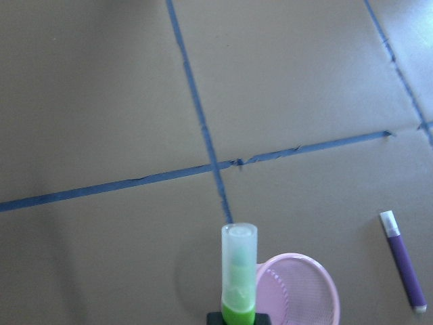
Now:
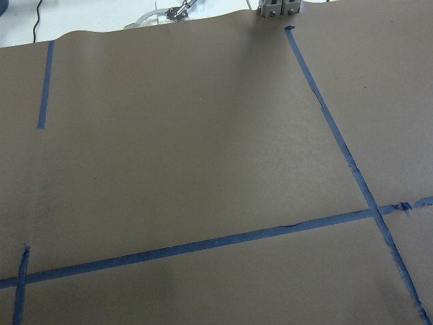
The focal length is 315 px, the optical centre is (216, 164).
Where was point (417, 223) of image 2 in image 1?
[246, 177]
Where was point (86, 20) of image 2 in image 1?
out of view
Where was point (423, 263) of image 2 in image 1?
[244, 210]
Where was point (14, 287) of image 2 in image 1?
out of view
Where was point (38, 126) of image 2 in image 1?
out of view
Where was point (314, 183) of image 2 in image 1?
[166, 138]
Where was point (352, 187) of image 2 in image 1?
[199, 144]
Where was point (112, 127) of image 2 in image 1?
out of view
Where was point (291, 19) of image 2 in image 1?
out of view
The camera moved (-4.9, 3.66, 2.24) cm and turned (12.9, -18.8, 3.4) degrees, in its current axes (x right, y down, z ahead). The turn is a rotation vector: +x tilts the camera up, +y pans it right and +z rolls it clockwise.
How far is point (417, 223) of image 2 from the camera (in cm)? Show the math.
Same point in image 1: (246, 177)
Lens distortion: small
With the camera's turn undone = (246, 177) rotated by (-12.9, 18.8, -3.4) degrees = (365, 250)
Parallax in x = 365 − 417 = -52 px
Pixels from centre = 365 − 216 = 149 px
Depth = (focal length × move right − pixels from centre × move ahead) ÷ parallax = (315 × (-4.9) − 149 × 2.24) ÷ (-52) = (-1543.5 − 333.76) ÷ (-52) = -1877.26 ÷ (-52) = 36.1 cm
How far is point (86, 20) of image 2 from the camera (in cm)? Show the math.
Same point in image 1: out of view, so can't triangulate
Estimated depth ≈ 72.8 cm
